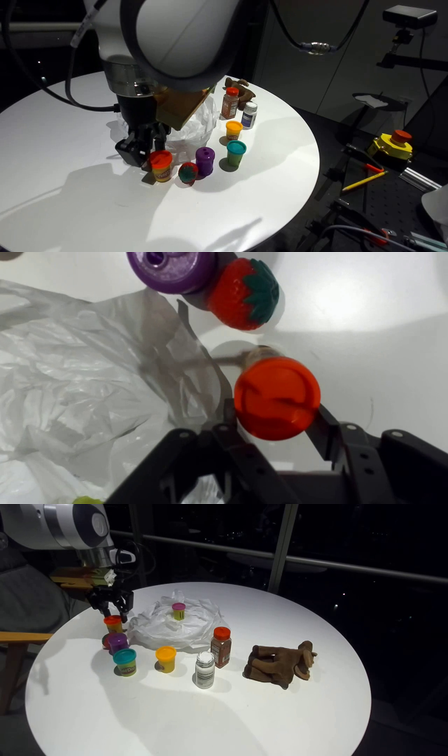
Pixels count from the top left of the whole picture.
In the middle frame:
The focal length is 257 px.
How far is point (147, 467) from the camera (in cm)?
9.6
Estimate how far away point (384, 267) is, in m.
0.178
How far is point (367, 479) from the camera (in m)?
0.083
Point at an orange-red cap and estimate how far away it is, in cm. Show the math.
Location: (279, 385)
Edges: (236, 381), (316, 413)
Size in the image = sqrt((316 - 236)^2 + (413 - 381)^2) = 86 px
Physical size: about 4.9 cm
Depth = focal length * physical size / size in the image = 257 * 4.9 / 86 = 14.6 cm
